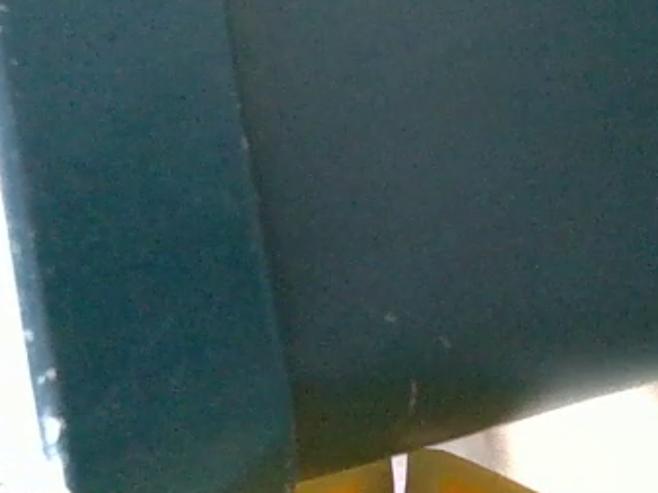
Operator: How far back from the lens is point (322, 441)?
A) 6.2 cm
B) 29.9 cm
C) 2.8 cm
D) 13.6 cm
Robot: A)
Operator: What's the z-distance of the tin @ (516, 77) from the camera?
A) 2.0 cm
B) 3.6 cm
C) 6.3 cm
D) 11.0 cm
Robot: C)
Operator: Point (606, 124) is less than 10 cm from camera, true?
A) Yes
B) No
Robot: A)
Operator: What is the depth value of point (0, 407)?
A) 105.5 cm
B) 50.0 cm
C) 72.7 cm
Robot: C)
